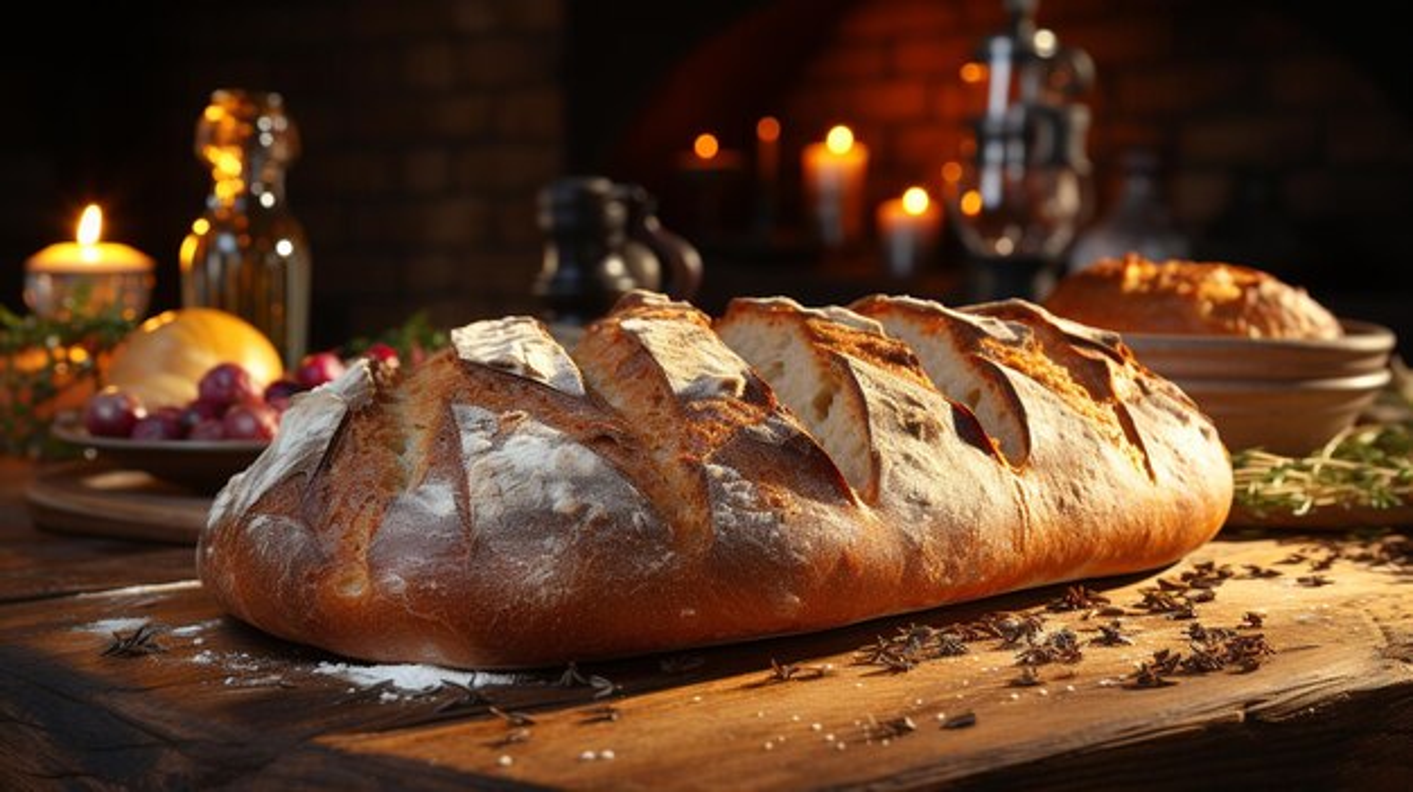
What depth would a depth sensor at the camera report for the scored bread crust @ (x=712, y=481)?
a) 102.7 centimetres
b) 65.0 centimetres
a)

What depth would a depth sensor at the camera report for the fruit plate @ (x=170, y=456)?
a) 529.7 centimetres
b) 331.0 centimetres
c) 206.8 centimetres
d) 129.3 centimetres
d)

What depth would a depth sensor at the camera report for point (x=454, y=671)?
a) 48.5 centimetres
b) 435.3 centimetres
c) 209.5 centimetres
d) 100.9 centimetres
d)

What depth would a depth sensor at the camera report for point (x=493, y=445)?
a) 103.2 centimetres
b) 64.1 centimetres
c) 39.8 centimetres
a)

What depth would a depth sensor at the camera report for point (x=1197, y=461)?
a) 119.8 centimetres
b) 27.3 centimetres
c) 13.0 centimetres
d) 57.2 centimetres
a)

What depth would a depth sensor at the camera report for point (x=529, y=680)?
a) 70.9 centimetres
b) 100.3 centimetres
b)

